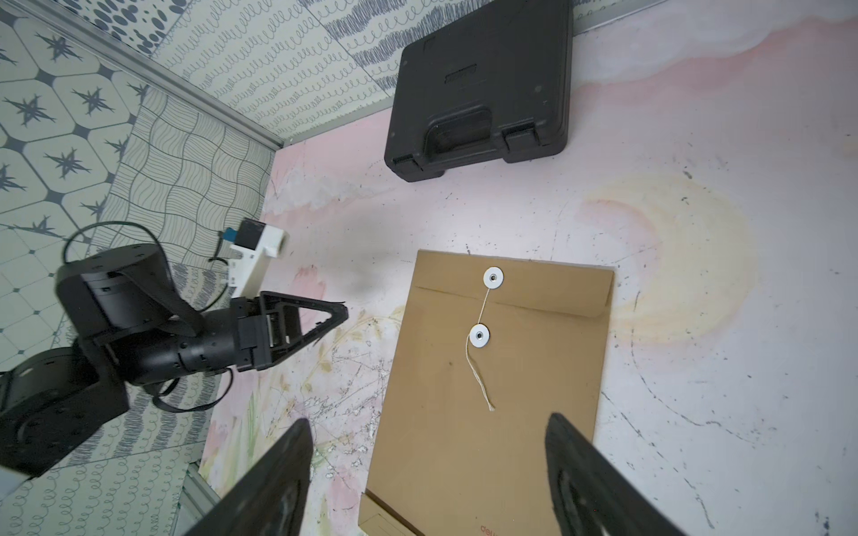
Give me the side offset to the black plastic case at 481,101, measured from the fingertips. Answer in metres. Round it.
right: 0.06 m
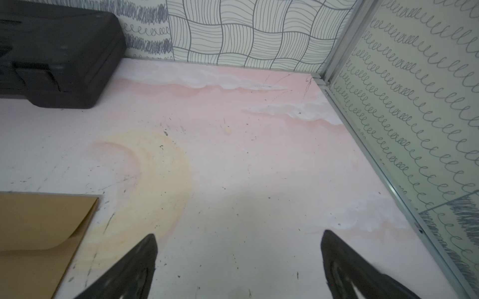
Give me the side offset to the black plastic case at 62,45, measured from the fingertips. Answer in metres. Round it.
left: 0.23 m
